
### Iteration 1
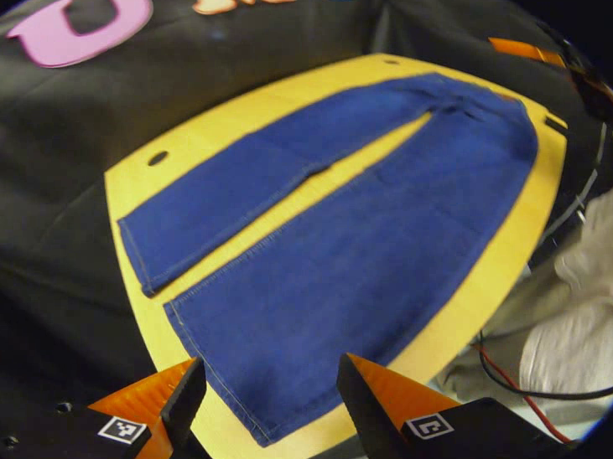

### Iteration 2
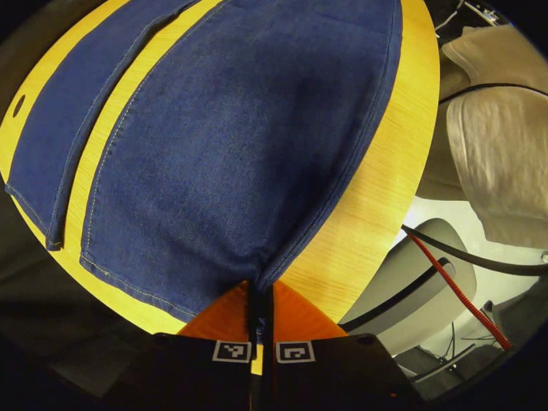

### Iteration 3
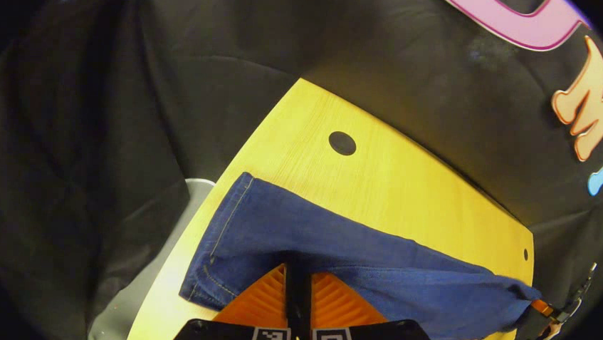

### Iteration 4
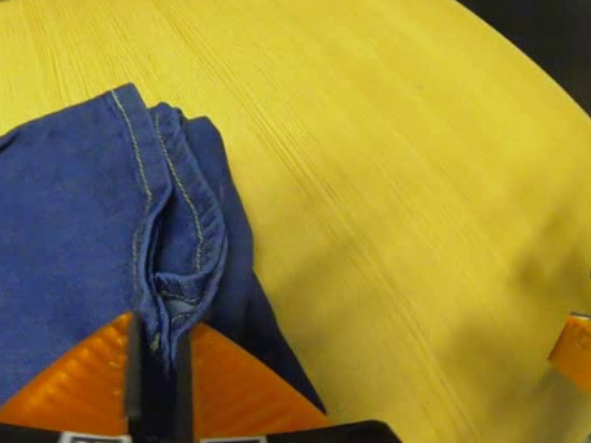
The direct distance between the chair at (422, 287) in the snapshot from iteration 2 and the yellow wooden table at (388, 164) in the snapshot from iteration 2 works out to 8.7 inches.
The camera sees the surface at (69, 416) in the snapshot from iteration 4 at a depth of 3.3 inches.
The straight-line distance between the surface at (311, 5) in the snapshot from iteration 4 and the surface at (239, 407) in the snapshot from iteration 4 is 17.7 inches.
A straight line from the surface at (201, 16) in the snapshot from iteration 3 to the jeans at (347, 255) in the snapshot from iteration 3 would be 20.3 inches long.
